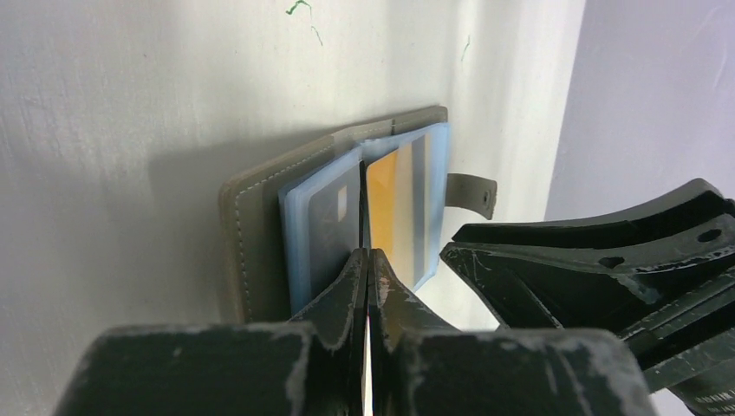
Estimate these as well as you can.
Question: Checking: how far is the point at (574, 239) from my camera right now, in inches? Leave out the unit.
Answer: 7.5

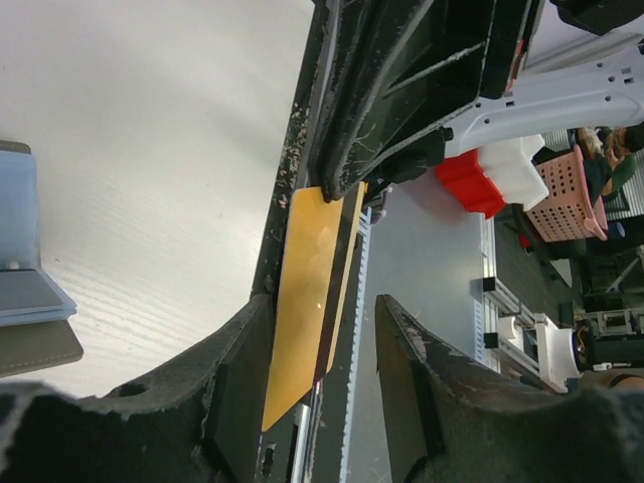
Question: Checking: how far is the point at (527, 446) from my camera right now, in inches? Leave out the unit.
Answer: 1.6

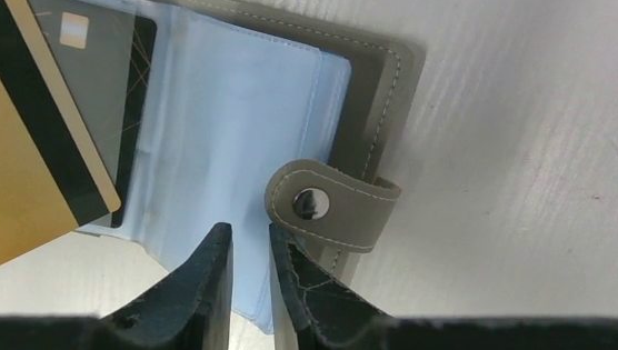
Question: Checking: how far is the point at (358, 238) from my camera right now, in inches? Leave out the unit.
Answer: 5.3

